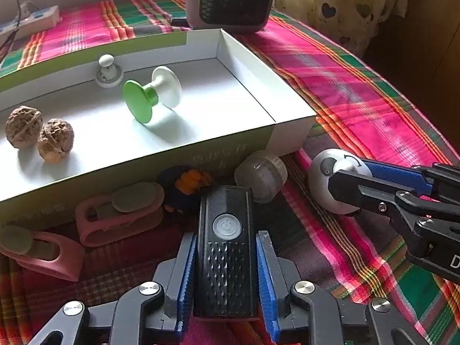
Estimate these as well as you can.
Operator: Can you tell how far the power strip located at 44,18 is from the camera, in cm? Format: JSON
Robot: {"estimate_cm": 28.0}
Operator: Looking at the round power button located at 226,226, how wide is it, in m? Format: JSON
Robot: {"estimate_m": 0.013}
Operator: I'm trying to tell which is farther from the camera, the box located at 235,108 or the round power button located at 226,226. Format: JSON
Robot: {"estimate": "box"}
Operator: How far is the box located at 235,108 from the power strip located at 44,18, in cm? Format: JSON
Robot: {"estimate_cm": 37.3}
